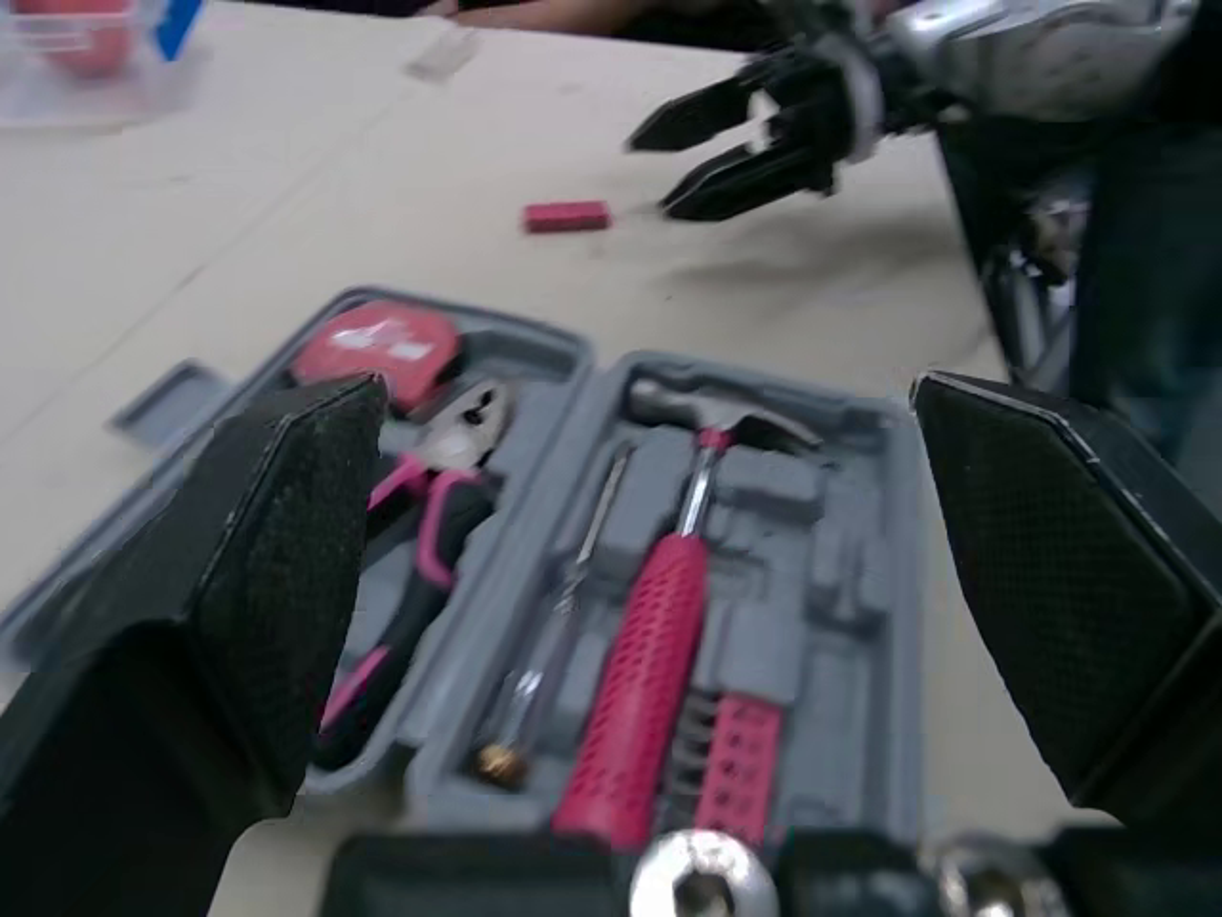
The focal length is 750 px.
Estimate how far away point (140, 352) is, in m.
0.353
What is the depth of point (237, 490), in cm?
6.3
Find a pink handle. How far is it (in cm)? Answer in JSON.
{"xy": [613, 784], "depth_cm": 18.1}
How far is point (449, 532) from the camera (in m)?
0.236
